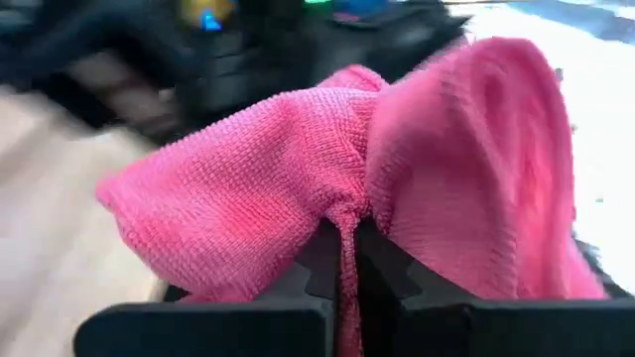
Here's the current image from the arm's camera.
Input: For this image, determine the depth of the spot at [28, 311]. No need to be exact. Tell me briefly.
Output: It's about 0.23 meters away.
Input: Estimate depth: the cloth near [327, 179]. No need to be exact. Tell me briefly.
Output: The cloth near [327, 179] sits about 0.10 meters away.
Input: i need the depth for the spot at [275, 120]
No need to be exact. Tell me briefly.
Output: 0.10 meters, roughly.
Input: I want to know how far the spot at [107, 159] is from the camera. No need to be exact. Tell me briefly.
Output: Somewhere near 0.38 meters.
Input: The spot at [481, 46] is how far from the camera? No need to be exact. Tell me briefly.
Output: The camera is 0.09 meters from the spot at [481, 46].
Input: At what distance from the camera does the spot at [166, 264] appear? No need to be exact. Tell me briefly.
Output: 0.09 meters, roughly.
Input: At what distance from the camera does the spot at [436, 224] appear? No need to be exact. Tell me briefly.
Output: I'd estimate 0.09 meters.
